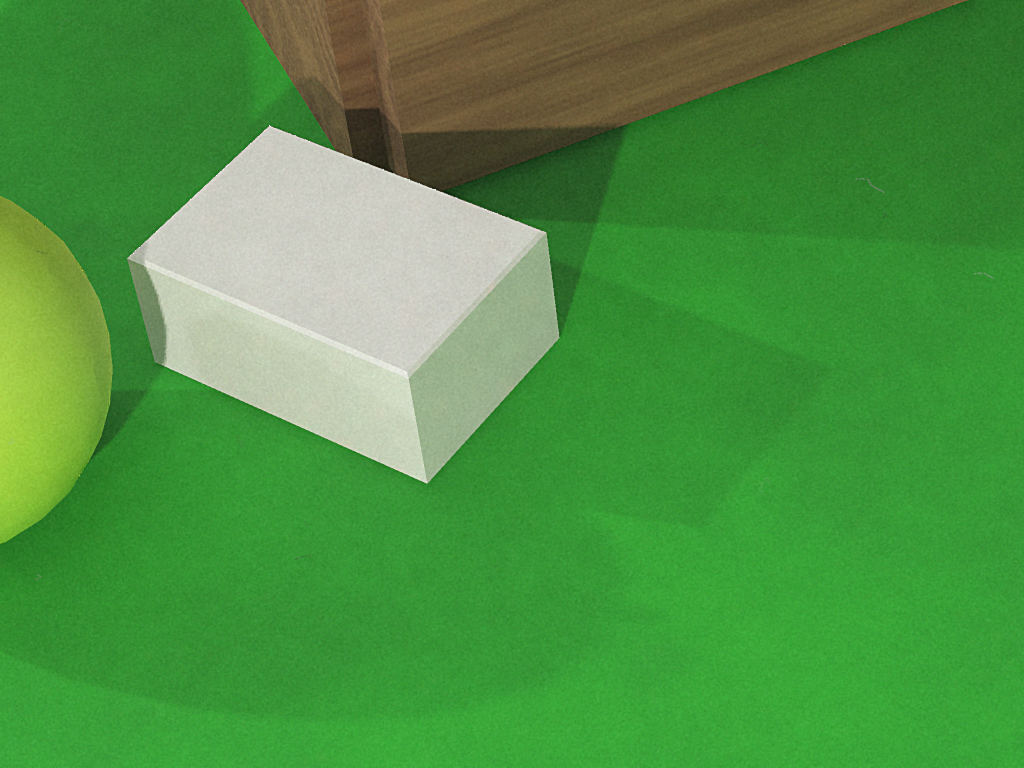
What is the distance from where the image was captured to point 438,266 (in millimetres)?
548

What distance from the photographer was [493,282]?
54.4cm

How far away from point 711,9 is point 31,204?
0.158 meters

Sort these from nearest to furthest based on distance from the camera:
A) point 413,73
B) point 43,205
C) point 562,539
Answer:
point 562,539 → point 413,73 → point 43,205

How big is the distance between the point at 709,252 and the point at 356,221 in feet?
0.259

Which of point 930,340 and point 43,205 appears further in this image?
point 43,205

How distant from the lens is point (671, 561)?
0.529 meters

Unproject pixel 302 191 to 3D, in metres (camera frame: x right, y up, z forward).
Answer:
(-0.043, 0.039, 0.569)

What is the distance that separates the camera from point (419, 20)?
1.886ft

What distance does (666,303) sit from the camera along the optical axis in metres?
0.580

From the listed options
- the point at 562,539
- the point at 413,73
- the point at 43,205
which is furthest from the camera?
the point at 43,205

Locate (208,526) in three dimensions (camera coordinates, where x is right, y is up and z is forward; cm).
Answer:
(-6.0, -2.8, 54.8)

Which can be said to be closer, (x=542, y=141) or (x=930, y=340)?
(x=930, y=340)

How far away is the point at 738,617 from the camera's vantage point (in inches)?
20.39

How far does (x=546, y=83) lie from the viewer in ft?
1.969

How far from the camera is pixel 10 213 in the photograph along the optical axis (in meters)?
0.527

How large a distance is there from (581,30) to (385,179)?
5.9 centimetres

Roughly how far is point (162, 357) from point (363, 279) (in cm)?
5.5

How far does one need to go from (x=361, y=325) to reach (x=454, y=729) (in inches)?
3.28

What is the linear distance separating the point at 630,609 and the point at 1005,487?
0.252ft

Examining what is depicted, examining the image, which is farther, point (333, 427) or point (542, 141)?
point (542, 141)

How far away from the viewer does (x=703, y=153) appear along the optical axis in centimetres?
61.2

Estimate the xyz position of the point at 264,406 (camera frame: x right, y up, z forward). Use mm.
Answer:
(-50, -5, 567)
